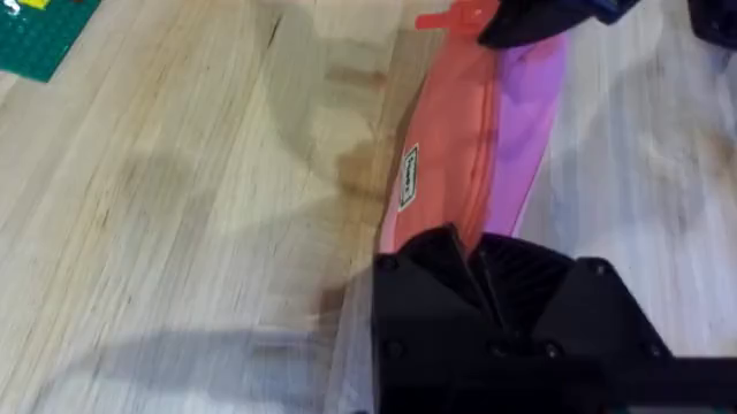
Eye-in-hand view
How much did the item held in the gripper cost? The photo can't show what it cost.
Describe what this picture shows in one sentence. Black gripper parts are around a coral-pink and purple zippered pouch over a light wooden surface, with part of a green board in the upper left corner.
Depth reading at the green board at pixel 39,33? approx. 27.2 cm
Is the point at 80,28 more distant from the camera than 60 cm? no
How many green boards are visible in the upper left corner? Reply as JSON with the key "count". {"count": 1}
